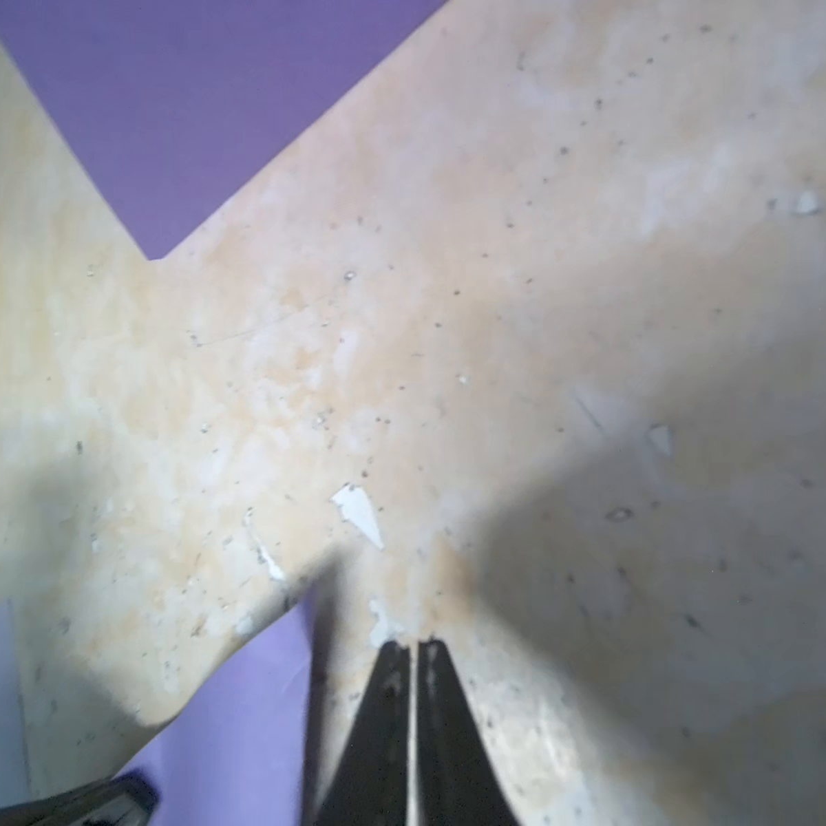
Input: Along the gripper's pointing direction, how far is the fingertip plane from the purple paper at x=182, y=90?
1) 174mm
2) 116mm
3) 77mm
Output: 3)
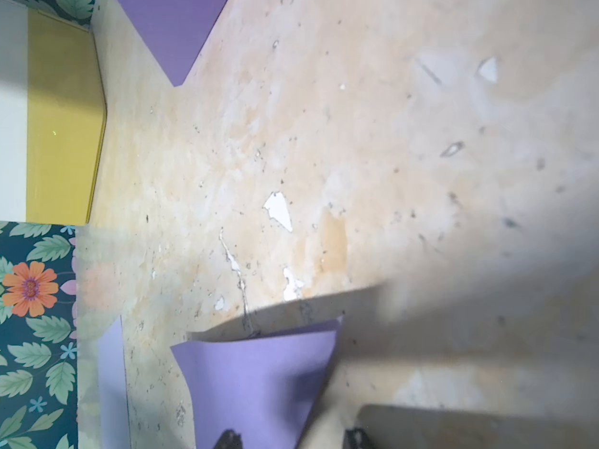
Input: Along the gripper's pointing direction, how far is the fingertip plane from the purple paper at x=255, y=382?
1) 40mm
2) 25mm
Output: 1)
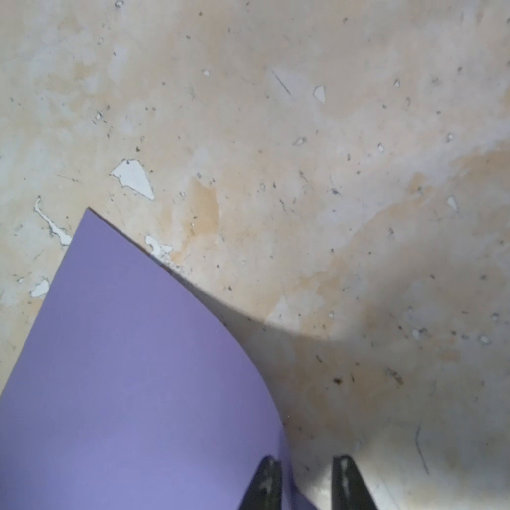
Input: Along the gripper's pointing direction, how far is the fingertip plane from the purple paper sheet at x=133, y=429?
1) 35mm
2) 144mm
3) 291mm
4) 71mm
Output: 1)
